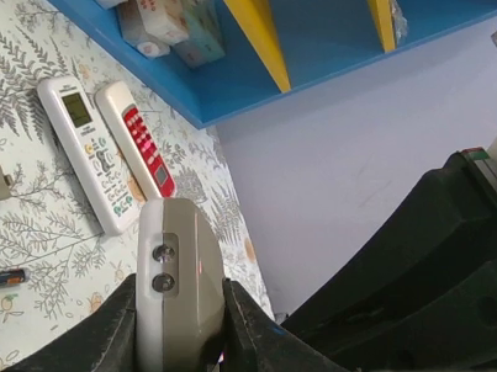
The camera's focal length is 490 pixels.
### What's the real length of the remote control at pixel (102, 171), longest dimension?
I make the remote control at pixel (102, 171) about 5.0 in.

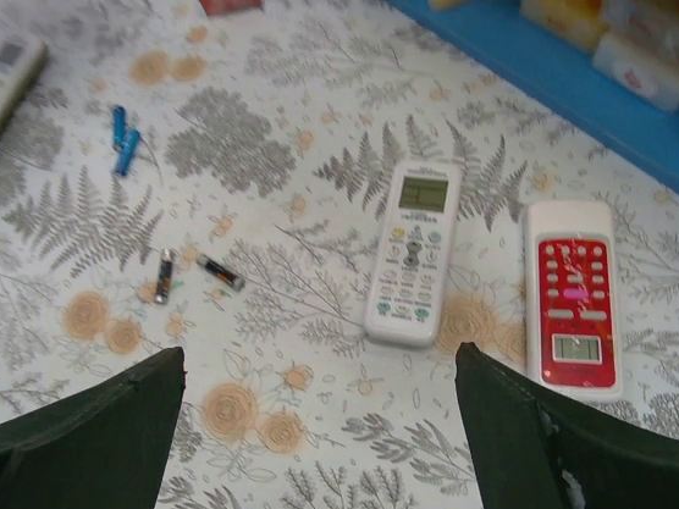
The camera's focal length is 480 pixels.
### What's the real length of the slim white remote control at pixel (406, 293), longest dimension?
I make the slim white remote control at pixel (406, 293) about 5.1 in.

